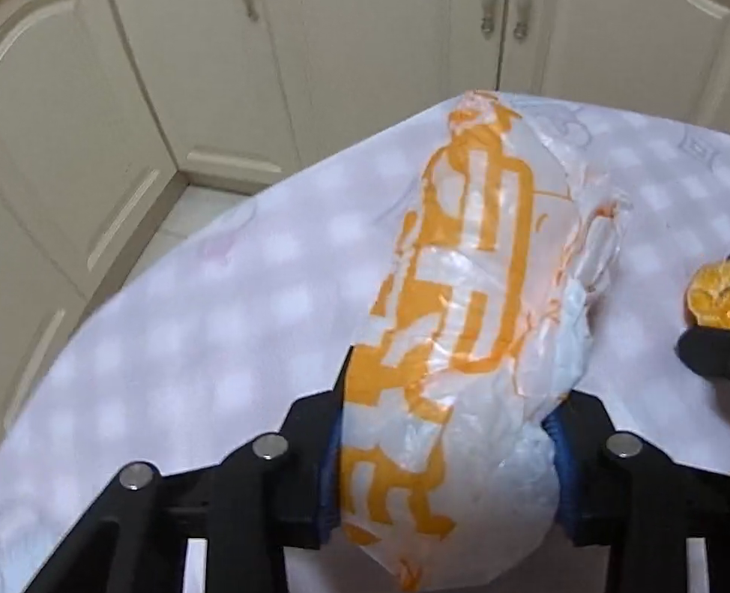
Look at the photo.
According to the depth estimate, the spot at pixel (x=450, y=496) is 8.0 cm from the camera.
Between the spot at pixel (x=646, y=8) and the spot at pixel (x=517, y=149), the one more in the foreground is the spot at pixel (x=517, y=149).
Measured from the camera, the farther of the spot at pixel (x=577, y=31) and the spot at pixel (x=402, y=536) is the spot at pixel (x=577, y=31).
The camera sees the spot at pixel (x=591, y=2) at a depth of 47.3 cm.
